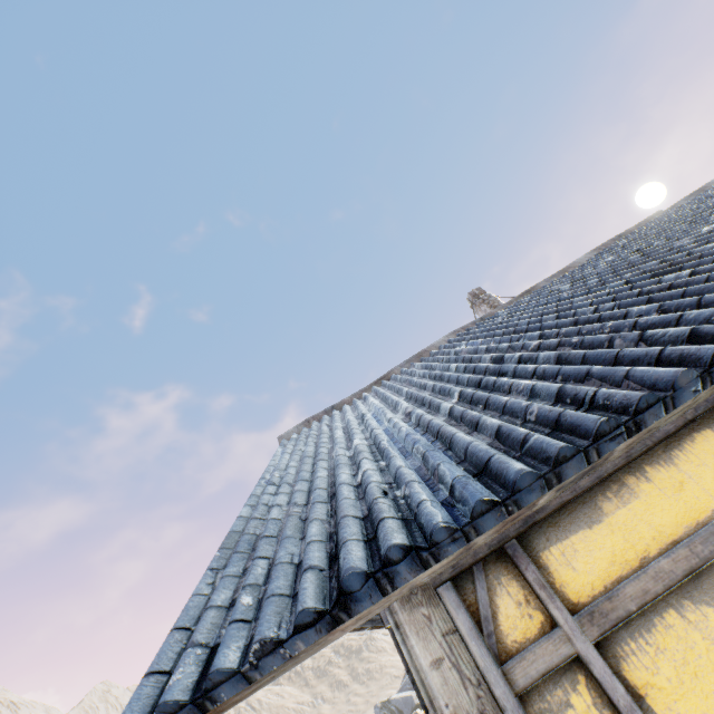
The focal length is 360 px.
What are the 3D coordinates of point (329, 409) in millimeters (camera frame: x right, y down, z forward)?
(-448, 869, 5852)

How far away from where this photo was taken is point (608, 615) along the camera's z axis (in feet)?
4.96

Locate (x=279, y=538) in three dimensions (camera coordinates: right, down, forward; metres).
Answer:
(-0.48, 1.12, 2.20)

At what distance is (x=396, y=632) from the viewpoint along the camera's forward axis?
1.70 m

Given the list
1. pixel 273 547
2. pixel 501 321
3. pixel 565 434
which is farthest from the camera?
pixel 501 321

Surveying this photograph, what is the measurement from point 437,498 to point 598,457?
0.66 meters

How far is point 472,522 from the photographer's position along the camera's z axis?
1.33m

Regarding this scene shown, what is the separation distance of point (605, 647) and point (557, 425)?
3.02ft

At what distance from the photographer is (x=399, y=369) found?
233 inches

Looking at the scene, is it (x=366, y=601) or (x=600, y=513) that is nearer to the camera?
(x=366, y=601)

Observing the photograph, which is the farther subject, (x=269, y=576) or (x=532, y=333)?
(x=532, y=333)

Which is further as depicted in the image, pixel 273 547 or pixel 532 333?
pixel 532 333

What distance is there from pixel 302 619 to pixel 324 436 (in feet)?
9.49

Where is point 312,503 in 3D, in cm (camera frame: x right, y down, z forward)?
(-27, 90, 220)

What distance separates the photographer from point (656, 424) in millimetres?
1564

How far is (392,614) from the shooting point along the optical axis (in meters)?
1.74

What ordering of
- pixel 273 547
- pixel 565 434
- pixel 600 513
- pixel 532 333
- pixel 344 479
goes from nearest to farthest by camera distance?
pixel 565 434 → pixel 600 513 → pixel 273 547 → pixel 344 479 → pixel 532 333

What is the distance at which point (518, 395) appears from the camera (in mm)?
2221

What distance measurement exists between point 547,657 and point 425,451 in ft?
3.24

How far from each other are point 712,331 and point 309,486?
256 centimetres

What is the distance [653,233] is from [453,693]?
5858mm

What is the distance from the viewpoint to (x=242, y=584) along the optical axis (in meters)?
1.89

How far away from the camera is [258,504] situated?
2906mm
